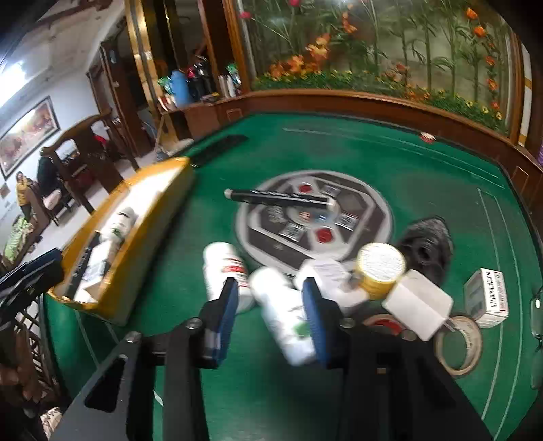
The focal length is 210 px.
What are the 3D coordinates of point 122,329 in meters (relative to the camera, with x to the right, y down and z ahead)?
(-0.159, 0.109, 0.164)

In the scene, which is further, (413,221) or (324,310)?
(413,221)

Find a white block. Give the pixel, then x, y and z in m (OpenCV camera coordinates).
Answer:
(419, 305), at (0.104, 0.054, 0.111)

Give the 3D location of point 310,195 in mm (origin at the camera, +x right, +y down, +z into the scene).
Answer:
(54, -45, 275)

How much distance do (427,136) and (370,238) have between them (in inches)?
15.36

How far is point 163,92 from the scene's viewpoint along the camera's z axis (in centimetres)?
152.5

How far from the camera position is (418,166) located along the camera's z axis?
29.6cm

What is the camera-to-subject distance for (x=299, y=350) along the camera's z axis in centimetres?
11.5

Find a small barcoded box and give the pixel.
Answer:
[487,297]

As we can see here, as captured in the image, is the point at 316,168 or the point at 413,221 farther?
the point at 316,168

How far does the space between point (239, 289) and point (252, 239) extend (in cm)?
8.7

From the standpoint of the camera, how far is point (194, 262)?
0.726 feet

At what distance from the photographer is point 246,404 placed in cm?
11.3

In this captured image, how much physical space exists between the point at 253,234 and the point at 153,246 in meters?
0.127

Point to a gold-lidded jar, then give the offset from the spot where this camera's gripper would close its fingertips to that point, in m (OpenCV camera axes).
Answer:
(382, 268), offset (0.086, -0.005, 0.016)

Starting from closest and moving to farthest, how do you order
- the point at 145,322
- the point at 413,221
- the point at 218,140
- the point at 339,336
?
the point at 339,336
the point at 145,322
the point at 413,221
the point at 218,140

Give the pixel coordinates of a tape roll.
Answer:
(458, 343)

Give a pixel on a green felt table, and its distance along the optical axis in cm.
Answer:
[390, 159], 32.0 cm

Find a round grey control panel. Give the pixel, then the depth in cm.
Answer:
[316, 217], 24.2 cm

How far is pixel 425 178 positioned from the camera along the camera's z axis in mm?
269

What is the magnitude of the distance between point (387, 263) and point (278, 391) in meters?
0.130

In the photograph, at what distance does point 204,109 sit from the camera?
53.40 inches

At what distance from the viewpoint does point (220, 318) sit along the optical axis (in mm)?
82
